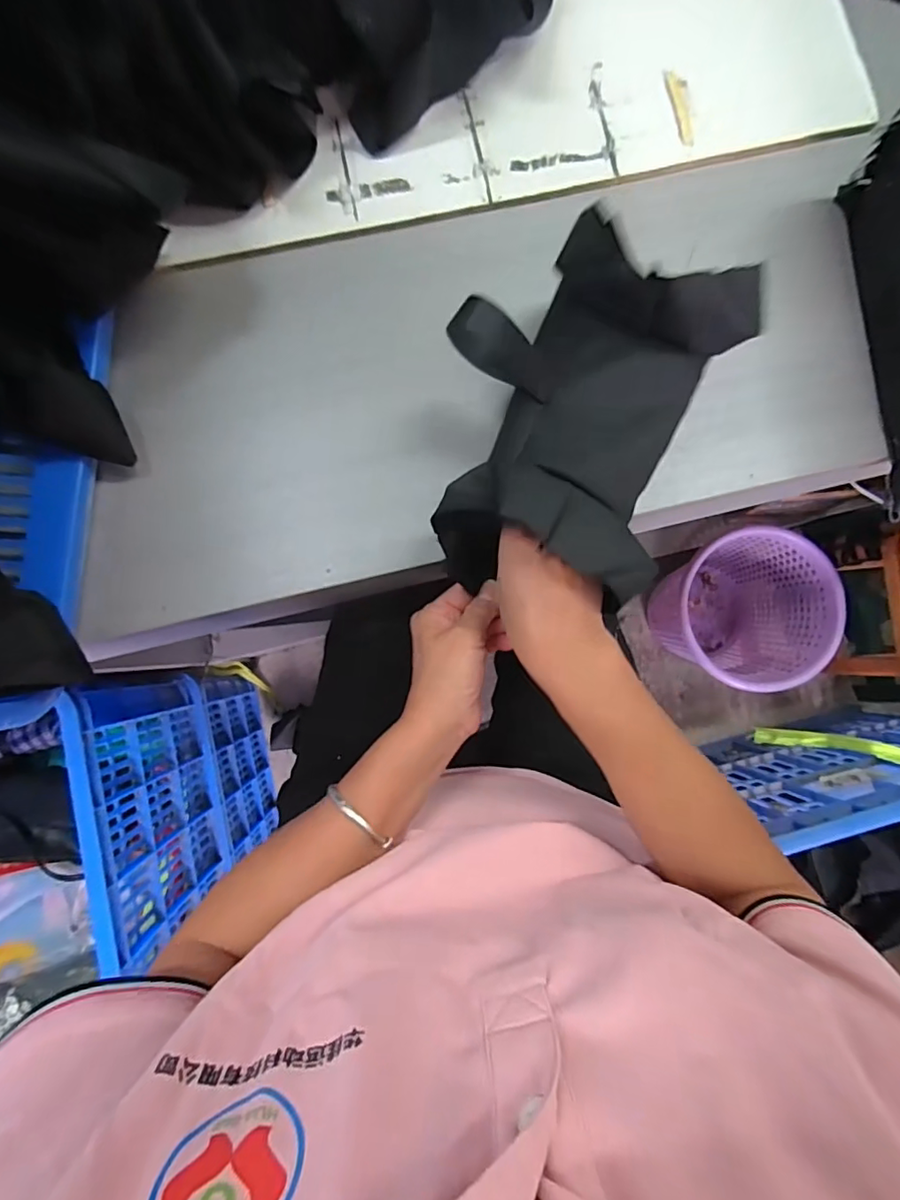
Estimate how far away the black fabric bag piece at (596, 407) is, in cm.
36.7
